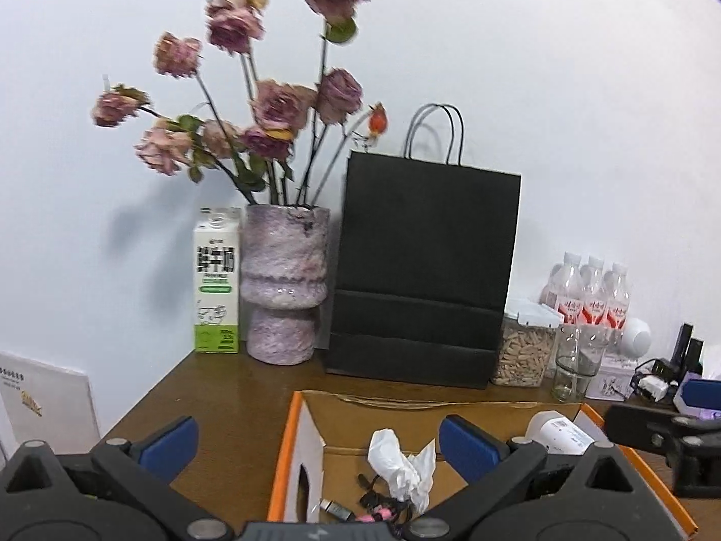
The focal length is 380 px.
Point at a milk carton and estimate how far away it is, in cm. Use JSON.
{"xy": [216, 235], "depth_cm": 55.5}
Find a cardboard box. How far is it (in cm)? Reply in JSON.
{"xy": [329, 430], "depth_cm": 37.5}
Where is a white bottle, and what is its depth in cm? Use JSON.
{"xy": [594, 302], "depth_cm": 55.7}
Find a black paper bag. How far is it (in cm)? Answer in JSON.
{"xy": [428, 233], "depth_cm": 50.7}
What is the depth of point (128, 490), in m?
0.068
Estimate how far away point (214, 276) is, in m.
0.572
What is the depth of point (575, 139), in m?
0.515
